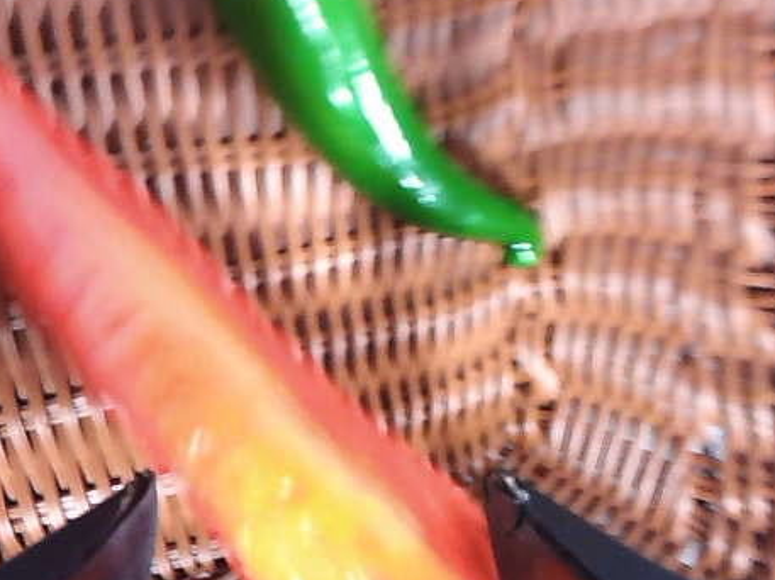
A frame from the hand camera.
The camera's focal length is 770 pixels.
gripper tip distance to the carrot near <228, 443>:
2.2 cm
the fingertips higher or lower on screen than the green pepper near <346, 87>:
lower
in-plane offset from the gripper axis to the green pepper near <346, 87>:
0.3 cm to the right, then 6.5 cm up
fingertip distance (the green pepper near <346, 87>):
7.8 cm
